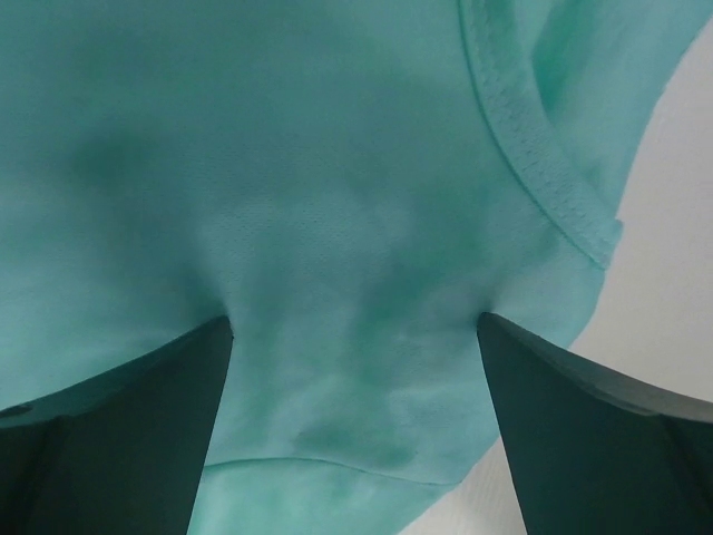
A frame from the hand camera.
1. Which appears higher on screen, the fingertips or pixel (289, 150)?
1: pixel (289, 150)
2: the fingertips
1
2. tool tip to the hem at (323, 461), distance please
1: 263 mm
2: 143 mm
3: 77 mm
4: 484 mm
3
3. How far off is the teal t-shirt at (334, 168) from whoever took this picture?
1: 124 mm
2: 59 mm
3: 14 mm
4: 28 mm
1
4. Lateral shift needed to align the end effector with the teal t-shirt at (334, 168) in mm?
Left: 5 mm.
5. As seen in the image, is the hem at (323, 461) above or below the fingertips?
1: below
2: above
1
